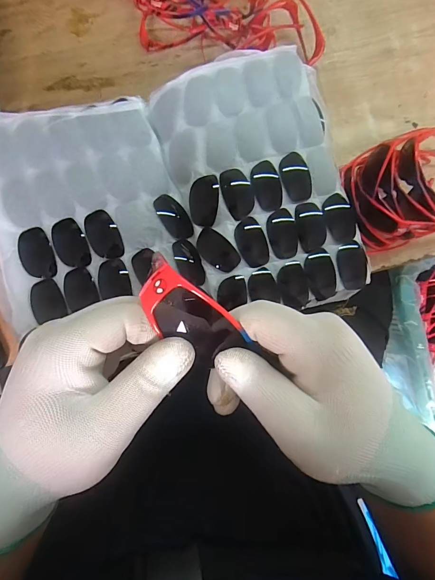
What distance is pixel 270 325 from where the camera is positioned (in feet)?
0.572

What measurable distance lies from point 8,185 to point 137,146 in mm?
143

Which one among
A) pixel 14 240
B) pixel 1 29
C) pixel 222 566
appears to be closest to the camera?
pixel 222 566

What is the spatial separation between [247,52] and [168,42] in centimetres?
18.8

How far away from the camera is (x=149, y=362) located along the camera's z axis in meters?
0.168

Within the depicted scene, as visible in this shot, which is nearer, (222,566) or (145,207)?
(222,566)

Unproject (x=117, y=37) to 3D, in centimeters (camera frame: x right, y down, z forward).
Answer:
(-14.9, -37.4, 49.1)

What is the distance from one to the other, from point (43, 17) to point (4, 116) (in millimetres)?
251

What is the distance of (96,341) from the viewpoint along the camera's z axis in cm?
16.4

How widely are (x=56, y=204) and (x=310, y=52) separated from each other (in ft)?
1.429

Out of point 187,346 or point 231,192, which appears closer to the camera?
point 187,346

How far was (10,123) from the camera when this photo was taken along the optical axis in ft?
1.162

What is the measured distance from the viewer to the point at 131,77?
49.1cm

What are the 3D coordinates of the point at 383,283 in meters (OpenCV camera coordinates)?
(0.265, -0.010, 0.527)

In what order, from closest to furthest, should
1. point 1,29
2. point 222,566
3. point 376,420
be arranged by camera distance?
point 376,420
point 222,566
point 1,29

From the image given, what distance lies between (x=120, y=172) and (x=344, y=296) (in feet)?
0.954

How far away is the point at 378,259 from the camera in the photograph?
0.486 meters

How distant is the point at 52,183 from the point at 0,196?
0.180 feet

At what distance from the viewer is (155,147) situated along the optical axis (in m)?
0.375

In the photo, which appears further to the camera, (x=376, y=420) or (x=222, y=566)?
(x=222, y=566)

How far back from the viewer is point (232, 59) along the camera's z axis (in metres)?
0.372

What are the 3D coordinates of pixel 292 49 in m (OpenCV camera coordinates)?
(0.086, -0.275, 0.378)

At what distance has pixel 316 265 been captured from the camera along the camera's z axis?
1.312 feet
